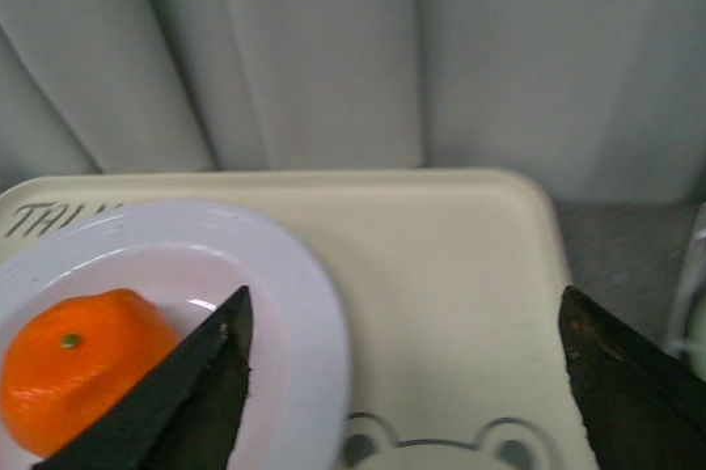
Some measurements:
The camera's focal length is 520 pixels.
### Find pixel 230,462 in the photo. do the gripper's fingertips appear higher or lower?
Higher.

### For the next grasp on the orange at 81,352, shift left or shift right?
Left.

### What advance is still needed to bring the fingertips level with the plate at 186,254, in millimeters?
155 mm.

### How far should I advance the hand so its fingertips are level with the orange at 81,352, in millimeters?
71 mm.

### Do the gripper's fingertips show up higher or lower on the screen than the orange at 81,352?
Higher.

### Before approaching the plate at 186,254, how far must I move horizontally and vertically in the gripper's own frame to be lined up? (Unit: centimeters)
Left 10 cm and down 11 cm.

